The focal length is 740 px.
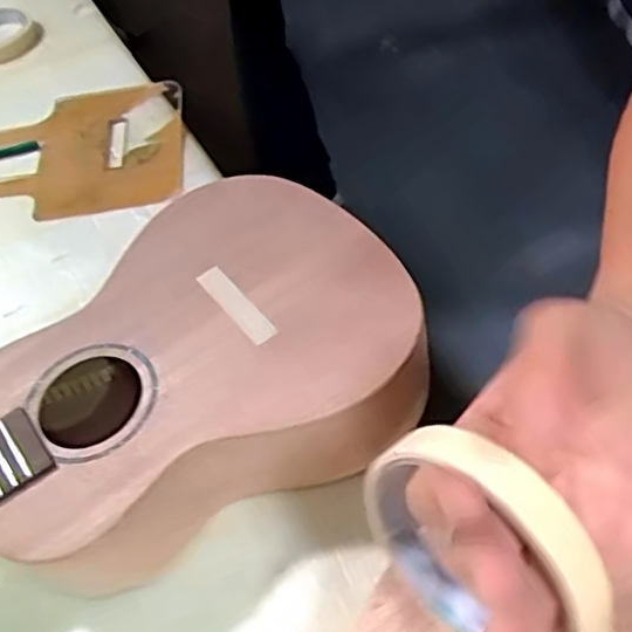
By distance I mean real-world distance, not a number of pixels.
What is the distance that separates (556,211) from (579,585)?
201.7 cm

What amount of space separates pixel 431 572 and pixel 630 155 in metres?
0.21

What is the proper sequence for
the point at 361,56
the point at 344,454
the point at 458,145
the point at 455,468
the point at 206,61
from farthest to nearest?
the point at 458,145
the point at 361,56
the point at 206,61
the point at 344,454
the point at 455,468

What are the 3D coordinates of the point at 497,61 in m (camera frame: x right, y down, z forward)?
(0.469, -0.655, 1.913)

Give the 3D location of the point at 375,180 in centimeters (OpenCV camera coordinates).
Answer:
(14.1, -32.2, 177.1)

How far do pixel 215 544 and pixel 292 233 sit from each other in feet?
0.62

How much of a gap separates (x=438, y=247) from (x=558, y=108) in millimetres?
547

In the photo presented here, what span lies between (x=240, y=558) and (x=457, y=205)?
1.63m

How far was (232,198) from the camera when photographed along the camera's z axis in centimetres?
48.4

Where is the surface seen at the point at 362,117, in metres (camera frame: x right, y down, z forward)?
(0.107, -0.455, 1.713)

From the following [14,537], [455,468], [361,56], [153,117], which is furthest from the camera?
[361,56]

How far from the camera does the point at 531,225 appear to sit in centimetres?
206.3

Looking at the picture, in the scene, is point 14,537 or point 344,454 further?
point 344,454

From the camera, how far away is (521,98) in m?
1.98

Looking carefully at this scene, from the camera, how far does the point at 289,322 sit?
422 millimetres

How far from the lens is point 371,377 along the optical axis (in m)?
0.39

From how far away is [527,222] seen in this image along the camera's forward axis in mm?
2050

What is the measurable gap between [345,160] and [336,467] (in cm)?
134.3

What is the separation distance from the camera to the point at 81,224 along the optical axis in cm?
61.0

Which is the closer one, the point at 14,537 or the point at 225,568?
the point at 14,537

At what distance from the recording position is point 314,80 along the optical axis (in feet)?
5.29

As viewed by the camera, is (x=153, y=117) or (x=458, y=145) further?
(x=458, y=145)

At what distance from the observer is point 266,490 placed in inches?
17.17
